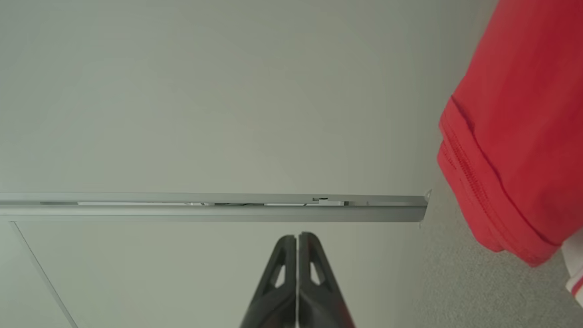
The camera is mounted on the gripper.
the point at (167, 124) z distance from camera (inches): 27.0
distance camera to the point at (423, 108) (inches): 26.0
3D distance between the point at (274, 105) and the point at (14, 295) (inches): 36.5
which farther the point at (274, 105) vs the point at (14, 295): point at (14, 295)
